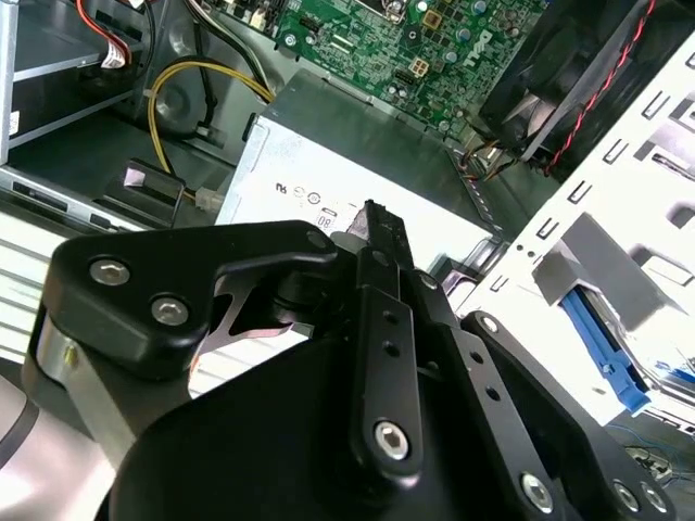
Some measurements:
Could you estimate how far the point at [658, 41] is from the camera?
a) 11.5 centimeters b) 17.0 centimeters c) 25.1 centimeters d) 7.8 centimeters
b) 17.0 centimeters
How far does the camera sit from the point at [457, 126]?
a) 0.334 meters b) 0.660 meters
a) 0.334 meters
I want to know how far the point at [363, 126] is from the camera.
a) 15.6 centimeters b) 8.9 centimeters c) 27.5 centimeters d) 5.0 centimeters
c) 27.5 centimeters
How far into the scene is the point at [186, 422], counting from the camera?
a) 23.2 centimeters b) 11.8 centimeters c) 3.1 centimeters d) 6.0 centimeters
d) 6.0 centimeters
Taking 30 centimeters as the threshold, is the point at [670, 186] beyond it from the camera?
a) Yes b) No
a) Yes
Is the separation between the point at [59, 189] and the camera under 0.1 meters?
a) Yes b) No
b) No
